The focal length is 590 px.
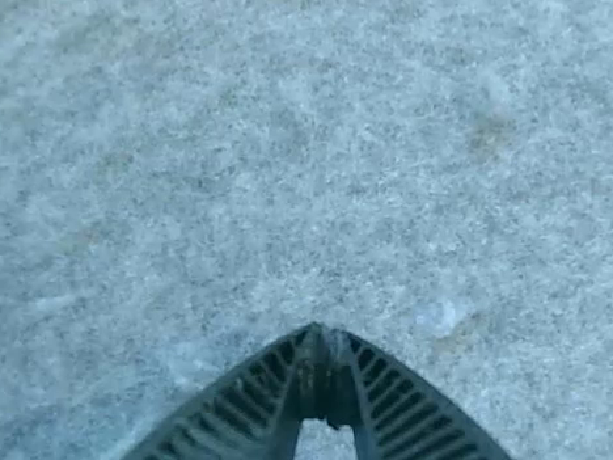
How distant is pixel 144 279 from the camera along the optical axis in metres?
0.160

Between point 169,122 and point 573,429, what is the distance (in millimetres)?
134

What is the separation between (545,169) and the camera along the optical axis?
0.532 ft

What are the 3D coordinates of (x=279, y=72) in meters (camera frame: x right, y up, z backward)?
(-0.008, 0.046, -0.174)

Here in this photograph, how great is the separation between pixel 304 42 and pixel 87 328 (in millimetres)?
100

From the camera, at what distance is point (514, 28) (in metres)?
0.175

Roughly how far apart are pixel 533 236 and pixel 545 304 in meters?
0.018

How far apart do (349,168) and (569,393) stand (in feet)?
0.267

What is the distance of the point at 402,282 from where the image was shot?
6.13 inches

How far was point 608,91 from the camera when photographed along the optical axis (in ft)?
0.551

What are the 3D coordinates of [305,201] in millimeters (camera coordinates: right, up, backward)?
(0, 8, -163)

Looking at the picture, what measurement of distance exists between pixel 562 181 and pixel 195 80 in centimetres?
10.8

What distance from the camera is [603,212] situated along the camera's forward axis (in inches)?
6.23

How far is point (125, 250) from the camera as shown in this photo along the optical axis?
0.532 feet

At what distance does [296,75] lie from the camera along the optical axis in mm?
174

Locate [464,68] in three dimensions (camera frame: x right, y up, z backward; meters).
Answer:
(0.046, 0.047, -0.172)

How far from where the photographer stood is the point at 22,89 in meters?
0.177

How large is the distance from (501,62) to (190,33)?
0.302ft
